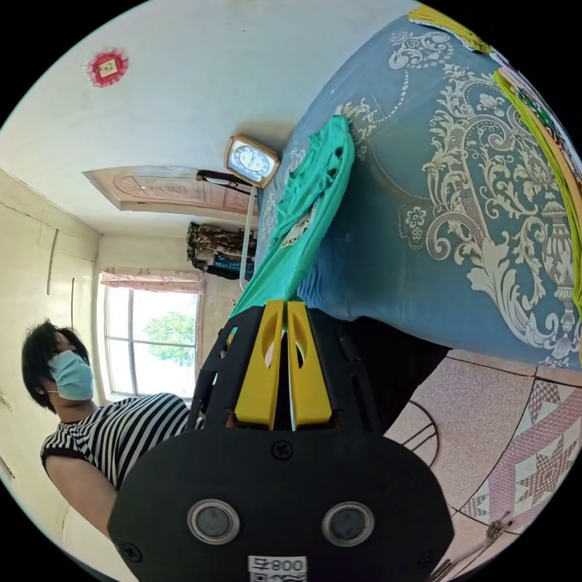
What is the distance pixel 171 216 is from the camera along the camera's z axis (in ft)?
7.635

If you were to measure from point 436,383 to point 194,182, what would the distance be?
2493mm

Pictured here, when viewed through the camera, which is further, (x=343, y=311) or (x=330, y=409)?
(x=343, y=311)

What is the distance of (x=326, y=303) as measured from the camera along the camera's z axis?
1.651ft

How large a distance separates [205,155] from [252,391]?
1.705m

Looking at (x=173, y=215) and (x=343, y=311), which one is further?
(x=173, y=215)

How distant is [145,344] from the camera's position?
3.132 m

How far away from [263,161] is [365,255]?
1196 millimetres

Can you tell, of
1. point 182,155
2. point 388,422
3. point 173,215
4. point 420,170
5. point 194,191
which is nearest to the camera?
point 420,170

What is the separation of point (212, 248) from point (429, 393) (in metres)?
2.882

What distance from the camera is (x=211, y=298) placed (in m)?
3.502

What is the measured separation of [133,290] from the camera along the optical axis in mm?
3019

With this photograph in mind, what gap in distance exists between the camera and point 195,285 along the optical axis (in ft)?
10.922

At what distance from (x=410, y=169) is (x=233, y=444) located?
1.453 ft

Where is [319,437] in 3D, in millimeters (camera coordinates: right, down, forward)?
(9, 44, 45)

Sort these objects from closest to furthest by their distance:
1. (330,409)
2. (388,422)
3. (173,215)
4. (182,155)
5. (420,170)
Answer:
(330,409) < (420,170) < (388,422) < (182,155) < (173,215)

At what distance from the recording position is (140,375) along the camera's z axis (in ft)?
10.019

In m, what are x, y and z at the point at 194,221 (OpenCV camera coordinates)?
(-1.482, -1.113, 2.580)

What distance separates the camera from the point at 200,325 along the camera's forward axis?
343.8 cm

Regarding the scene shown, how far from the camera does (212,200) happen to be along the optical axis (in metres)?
2.137

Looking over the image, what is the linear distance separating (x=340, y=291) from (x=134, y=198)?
2.921m

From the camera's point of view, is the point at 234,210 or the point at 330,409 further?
the point at 234,210

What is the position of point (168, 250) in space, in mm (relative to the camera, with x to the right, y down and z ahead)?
(-2399, -840, 3155)
